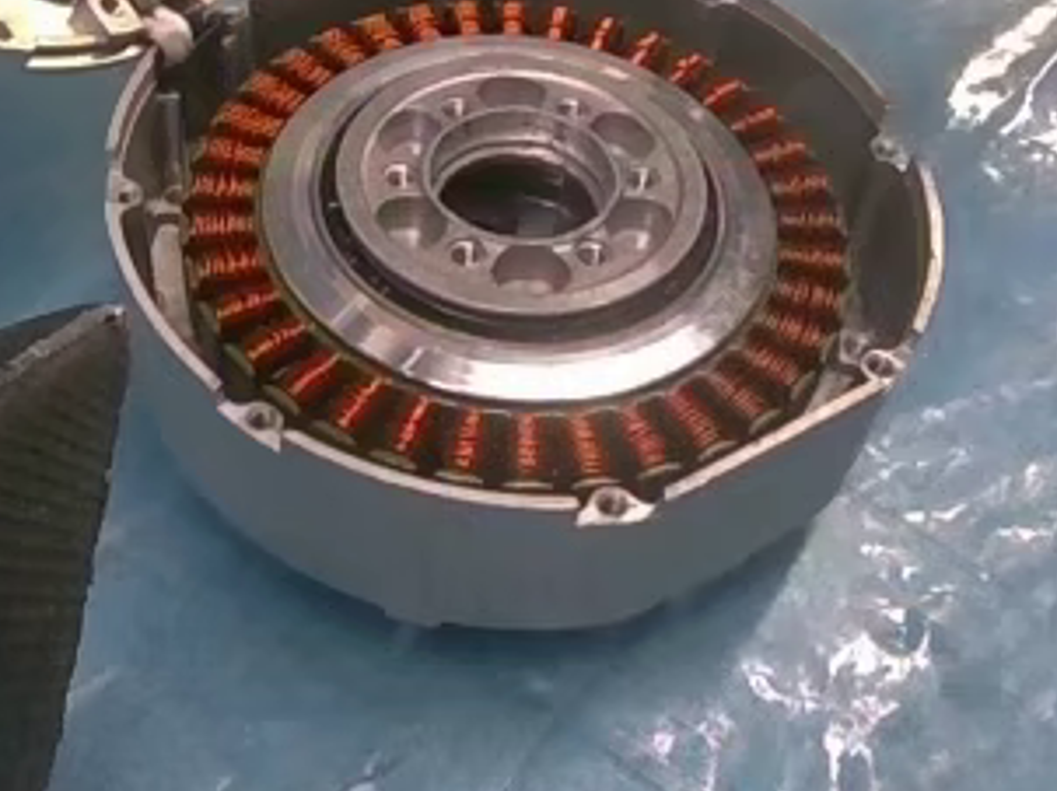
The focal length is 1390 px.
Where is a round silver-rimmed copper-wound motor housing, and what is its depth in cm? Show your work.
Pixel: (530, 250)
Edge pixels: (124, 276), (939, 276)
Span in the image = 939 − 124 = 815 px
Real span ≈ 8.9 cm
Distance from the camera = focal length × real span / span in the image = 1390 × 8.9 / 815 = 15.2 cm
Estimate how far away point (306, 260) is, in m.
0.152
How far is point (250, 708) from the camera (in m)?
0.144
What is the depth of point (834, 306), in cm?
15.5
